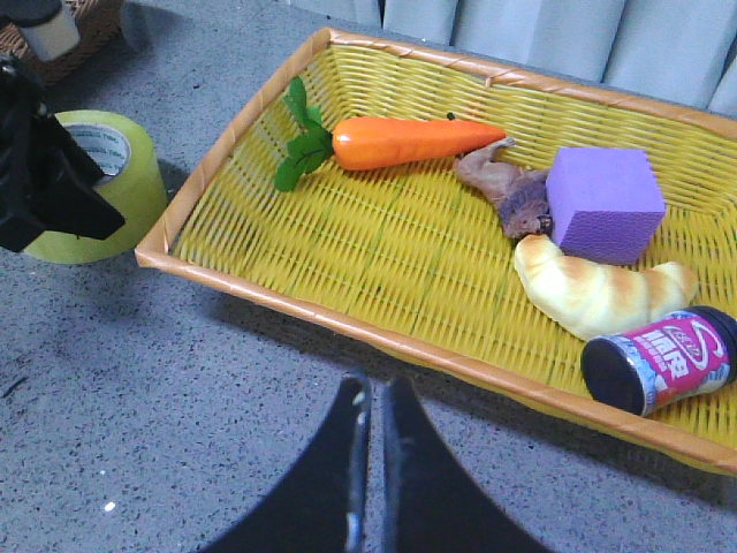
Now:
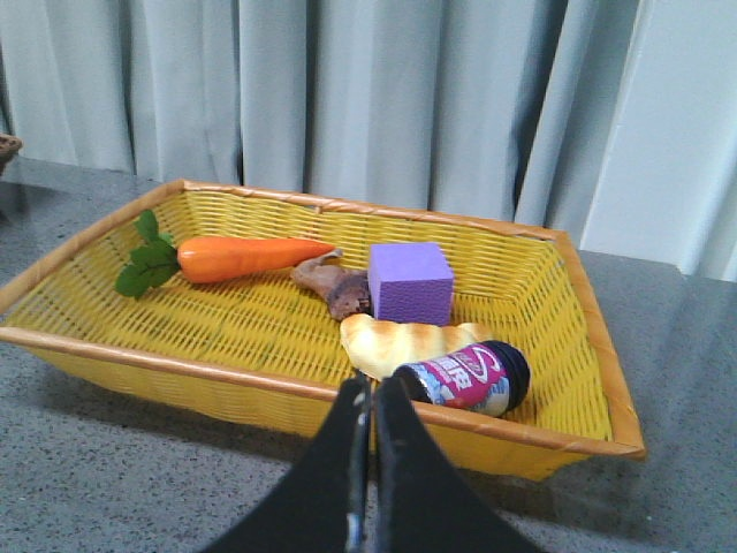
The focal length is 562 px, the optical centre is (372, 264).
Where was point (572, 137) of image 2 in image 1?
out of view
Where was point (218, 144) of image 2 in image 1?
out of view
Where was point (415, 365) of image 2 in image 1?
[625, 345]
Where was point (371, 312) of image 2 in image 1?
[551, 233]
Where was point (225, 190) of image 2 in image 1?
[377, 47]
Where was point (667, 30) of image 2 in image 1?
out of view
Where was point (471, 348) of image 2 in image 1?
[689, 322]
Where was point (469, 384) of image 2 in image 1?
[685, 371]
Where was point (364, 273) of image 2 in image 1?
[542, 177]
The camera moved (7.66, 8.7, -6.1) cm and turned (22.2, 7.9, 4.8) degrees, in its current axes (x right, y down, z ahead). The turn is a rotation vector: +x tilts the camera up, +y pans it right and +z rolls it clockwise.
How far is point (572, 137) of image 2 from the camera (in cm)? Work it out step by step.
In image 1: out of view, so can't triangulate
Depth by eye ≈ 65.0 cm
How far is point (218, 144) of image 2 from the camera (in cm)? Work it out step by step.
In image 1: out of view, so can't triangulate
Depth by eye ≈ 69.6 cm
